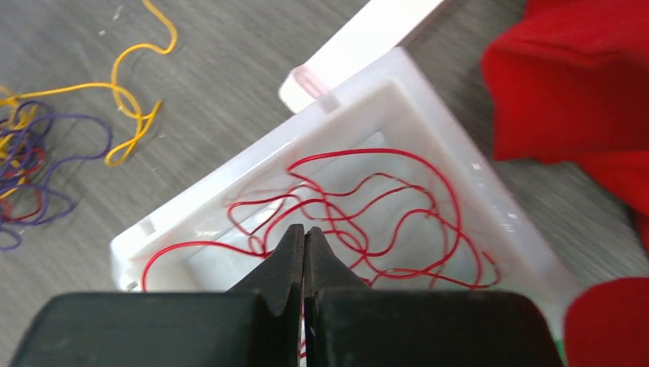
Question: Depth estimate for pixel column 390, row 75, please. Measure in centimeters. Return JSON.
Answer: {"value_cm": 14.0}

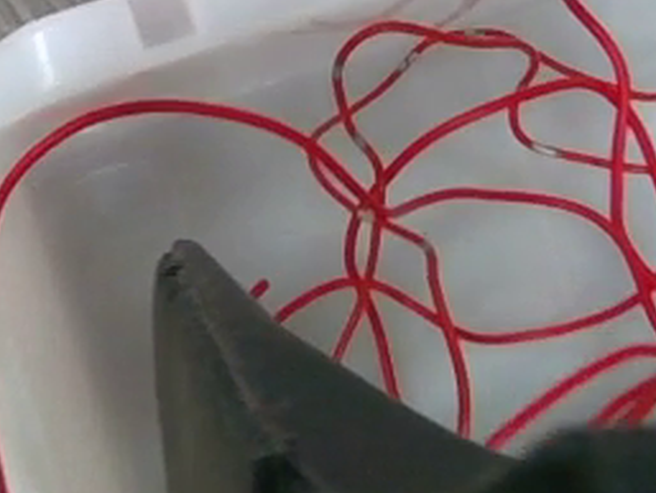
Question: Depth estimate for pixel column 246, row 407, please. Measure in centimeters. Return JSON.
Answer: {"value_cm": 8.9}

